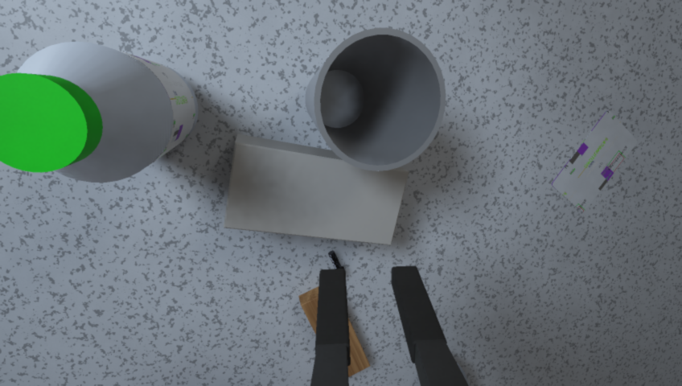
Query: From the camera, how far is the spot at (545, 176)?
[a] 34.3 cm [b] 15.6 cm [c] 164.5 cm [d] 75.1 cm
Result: a
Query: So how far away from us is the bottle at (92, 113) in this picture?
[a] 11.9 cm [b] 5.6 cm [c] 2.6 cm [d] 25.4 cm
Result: a
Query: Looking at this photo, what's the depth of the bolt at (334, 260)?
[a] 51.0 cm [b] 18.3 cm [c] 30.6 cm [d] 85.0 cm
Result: c
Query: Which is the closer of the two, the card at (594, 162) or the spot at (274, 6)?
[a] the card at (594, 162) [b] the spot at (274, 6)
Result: b
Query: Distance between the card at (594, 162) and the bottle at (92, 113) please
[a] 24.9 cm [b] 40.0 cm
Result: b
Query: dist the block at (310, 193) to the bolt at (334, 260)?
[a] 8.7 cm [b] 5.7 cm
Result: a
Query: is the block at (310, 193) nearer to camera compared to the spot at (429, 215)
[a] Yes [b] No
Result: a
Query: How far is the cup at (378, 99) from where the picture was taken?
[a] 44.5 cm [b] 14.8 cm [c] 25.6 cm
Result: c
